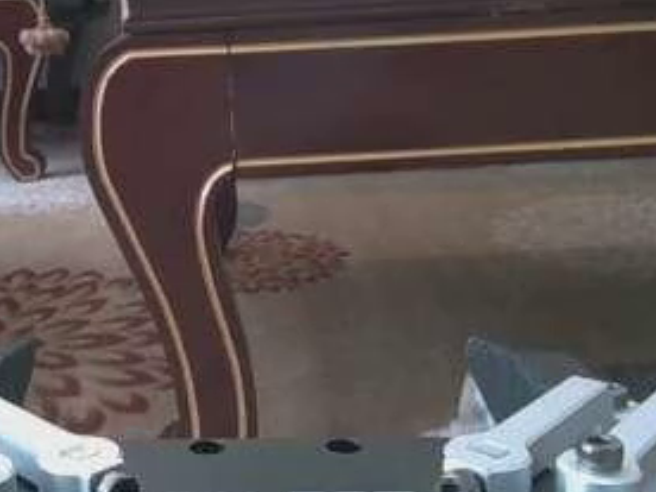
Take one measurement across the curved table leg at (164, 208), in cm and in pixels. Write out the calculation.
Actual size ≈ 31.5 cm
Edges: (151, 50), (182, 422)
Size in pixels = √((182 − 151)² + (422 − 50)²) = 373 px
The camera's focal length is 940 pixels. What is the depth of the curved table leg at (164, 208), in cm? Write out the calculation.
Distance from the camera = focal length × actual size ÷ size in pixels = 940 × 31.5 ÷ 373 = 79.4 cm
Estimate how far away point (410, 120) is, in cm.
73.6
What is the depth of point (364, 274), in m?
1.367
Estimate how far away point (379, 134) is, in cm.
73.8
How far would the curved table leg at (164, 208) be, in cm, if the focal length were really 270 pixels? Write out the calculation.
Distance from the camera = focal length × actual size ÷ size in pixels = 270 × 31.5 ÷ 373 = 22.8 cm
